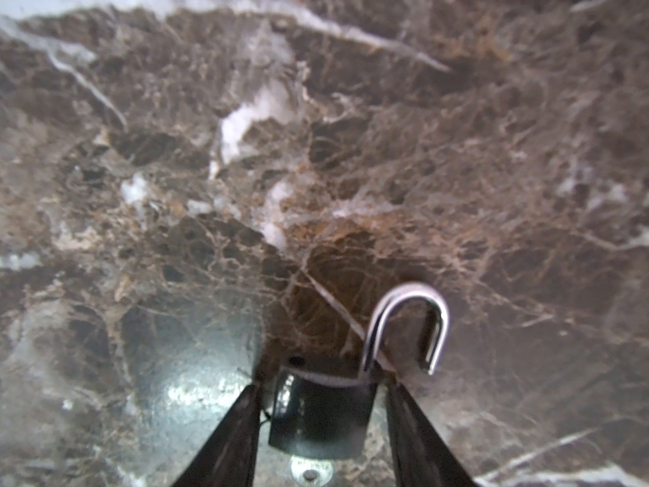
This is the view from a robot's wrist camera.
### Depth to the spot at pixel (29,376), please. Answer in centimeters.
9.7 centimeters

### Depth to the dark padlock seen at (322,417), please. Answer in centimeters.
8.3 centimeters

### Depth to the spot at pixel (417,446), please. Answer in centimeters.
6.5 centimeters

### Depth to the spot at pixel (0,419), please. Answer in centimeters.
10.1 centimeters

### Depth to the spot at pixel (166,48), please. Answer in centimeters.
7.6 centimeters

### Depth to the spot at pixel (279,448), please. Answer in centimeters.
8.6 centimeters

